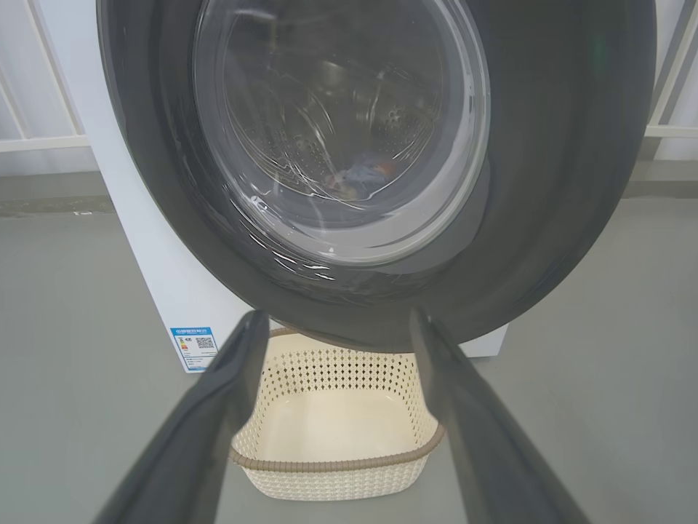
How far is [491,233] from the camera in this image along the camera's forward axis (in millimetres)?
299

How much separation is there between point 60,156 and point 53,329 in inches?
26.89

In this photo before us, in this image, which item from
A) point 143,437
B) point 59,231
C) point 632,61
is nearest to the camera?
point 632,61

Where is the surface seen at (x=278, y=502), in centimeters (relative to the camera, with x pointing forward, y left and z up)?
(47.0, 9.3, -31.9)

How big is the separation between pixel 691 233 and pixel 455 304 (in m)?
1.185

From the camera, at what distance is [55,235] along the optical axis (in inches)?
39.14

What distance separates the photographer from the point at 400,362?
56.1cm

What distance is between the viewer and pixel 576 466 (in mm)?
491

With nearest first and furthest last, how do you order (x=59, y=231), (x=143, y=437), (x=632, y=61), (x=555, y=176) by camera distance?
(x=632, y=61) < (x=555, y=176) < (x=143, y=437) < (x=59, y=231)

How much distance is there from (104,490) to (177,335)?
0.737 ft

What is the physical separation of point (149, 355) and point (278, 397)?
0.283m

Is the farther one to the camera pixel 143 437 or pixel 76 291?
pixel 76 291

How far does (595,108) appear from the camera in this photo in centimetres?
21.7

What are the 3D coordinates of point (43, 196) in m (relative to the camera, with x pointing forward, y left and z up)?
(1.033, 0.920, 0.196)

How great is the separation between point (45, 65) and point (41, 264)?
1.788 ft

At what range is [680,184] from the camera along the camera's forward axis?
1.168 metres

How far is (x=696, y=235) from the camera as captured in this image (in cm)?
103.4

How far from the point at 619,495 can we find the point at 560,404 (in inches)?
5.62

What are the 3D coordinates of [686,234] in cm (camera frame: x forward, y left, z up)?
(103.6, -102.6, 8.2)

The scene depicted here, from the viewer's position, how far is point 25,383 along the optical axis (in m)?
0.608

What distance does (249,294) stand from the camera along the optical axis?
1.429 ft

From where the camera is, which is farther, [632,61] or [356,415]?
[356,415]

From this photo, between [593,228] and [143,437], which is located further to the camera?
[143,437]
